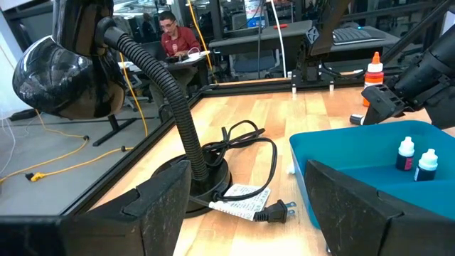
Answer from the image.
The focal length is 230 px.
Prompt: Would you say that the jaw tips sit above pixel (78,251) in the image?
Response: yes

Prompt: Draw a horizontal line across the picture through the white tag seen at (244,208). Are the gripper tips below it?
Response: no

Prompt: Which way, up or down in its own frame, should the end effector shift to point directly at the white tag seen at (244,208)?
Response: down

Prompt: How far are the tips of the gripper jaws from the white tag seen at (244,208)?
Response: roughly 186 millimeters

